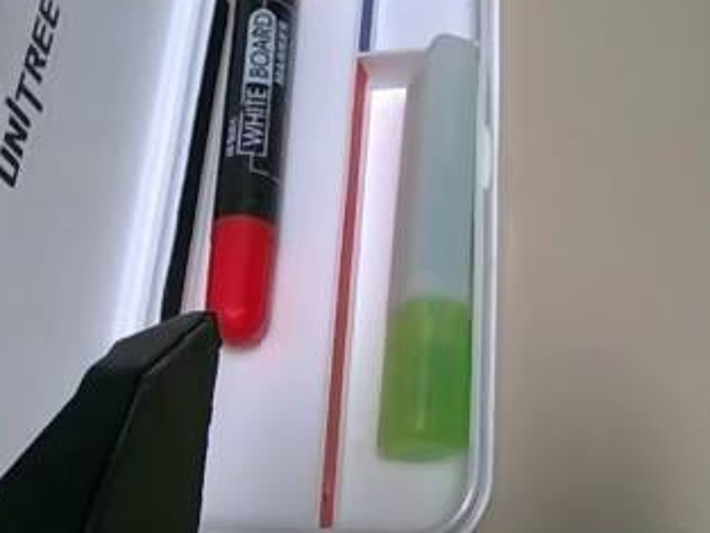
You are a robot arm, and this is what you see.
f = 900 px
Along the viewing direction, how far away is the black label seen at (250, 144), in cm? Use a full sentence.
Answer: The black label seen at (250, 144) appears at a camera distance of 25.0 cm.
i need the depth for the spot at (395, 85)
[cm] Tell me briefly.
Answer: The camera depth at the spot at (395, 85) is 26.2 cm.
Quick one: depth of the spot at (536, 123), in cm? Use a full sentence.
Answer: Along the camera's viewing axis, the spot at (536, 123) is 24.9 cm out.
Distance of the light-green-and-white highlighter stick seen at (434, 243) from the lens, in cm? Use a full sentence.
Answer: Along the camera's viewing axis, the light-green-and-white highlighter stick seen at (434, 243) is 22.0 cm out.
